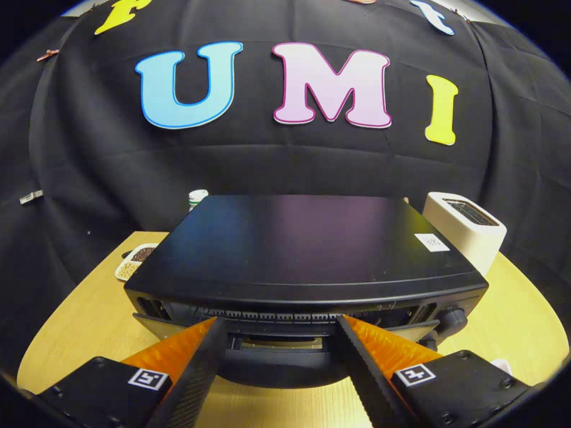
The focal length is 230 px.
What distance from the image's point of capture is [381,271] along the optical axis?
0.170m

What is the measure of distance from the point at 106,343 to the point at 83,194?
1.914 ft

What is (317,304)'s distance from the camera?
0.142 m

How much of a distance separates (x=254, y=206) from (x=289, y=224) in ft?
0.217

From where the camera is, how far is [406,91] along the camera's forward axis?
1.917 ft

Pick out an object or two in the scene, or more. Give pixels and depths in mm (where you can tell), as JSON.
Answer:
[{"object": "jar lid", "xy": [198, 195]}, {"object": "dish", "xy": [133, 259], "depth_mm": 474}, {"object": "oven", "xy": [305, 253], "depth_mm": 197}]

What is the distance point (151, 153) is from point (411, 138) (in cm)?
81.9

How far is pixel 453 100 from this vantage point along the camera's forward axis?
59.8cm

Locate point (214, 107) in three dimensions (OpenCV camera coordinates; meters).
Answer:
(-0.199, -0.347, 0.576)

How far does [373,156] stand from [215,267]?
0.642 m

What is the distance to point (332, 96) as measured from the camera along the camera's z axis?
58.5 cm

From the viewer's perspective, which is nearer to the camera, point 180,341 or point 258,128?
point 180,341

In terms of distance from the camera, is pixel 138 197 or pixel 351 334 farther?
pixel 138 197

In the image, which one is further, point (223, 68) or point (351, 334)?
point (223, 68)

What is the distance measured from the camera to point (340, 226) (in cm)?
24.4

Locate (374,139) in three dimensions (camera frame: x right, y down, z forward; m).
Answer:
(0.269, -0.262, 0.646)

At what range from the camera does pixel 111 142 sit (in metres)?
0.553

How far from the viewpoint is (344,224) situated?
0.815 ft
